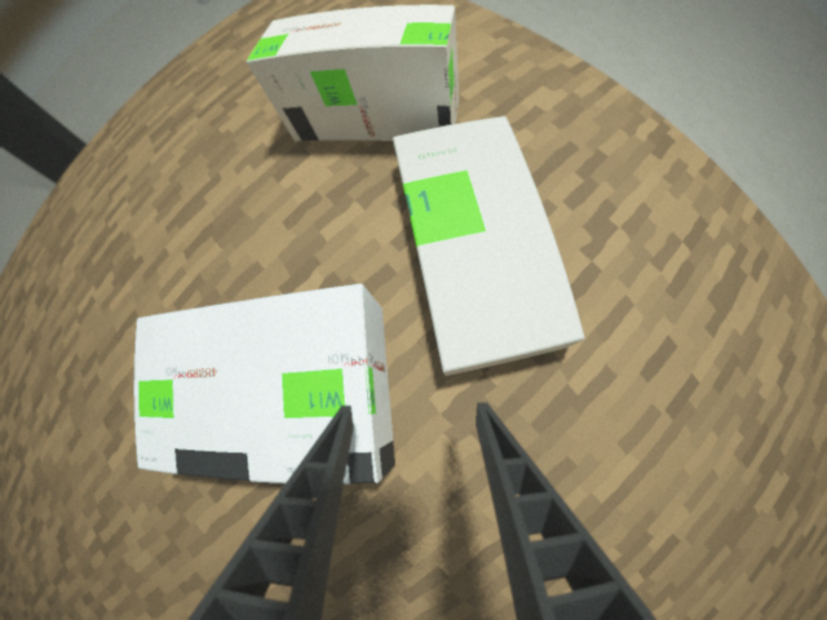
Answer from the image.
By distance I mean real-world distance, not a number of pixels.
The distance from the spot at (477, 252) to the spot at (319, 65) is 12.0 cm.
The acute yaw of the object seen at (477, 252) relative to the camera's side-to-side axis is 79 deg.
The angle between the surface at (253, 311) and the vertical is 90 deg.
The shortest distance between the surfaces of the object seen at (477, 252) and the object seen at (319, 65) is 0.6 cm.
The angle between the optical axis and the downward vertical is 15 deg.
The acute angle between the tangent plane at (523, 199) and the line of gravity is 90 deg.
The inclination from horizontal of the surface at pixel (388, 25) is 0 deg.
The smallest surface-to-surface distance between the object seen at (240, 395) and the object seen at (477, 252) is 2.4 cm.
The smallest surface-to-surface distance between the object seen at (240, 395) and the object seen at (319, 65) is 10.2 cm.
